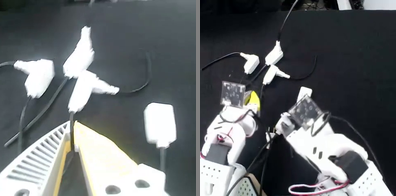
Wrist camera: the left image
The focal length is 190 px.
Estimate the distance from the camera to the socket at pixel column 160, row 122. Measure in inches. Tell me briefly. 9.1 inches.
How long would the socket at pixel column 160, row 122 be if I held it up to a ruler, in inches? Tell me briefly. Roughly 2.3 inches at its longest.
